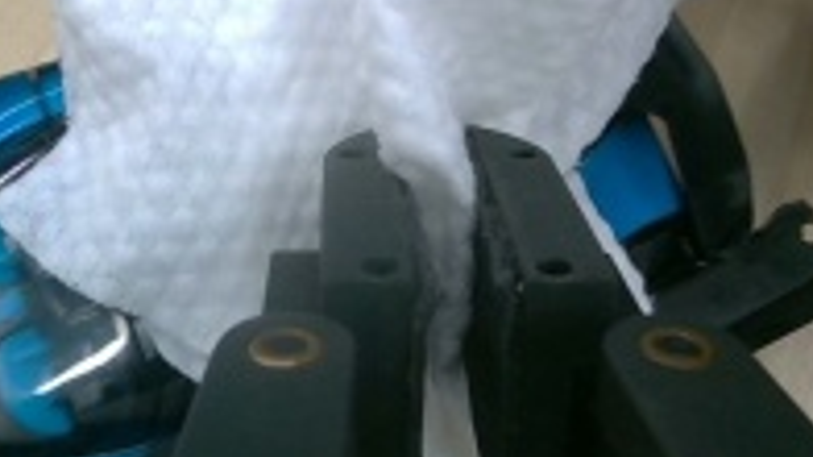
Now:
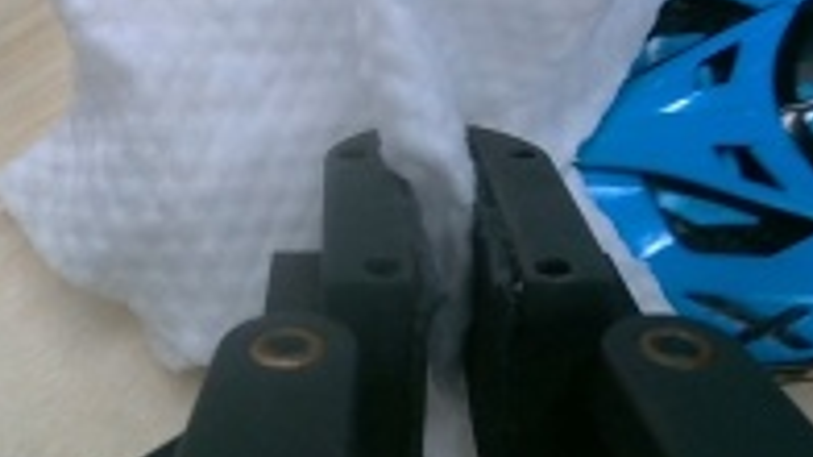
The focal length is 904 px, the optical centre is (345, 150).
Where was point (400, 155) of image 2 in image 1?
moved
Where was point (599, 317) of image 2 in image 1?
on the gripper
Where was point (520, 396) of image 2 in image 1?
on the gripper
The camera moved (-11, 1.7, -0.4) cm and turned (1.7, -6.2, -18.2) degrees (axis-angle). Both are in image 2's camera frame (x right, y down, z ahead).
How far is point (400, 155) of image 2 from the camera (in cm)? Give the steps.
In image 1: it moved, so can't triangulate
Estimated depth ≈ 9.0 cm
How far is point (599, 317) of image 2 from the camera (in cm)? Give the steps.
In image 1: it moves with the camera, so can't triangulate
Estimated depth ≈ 7.2 cm
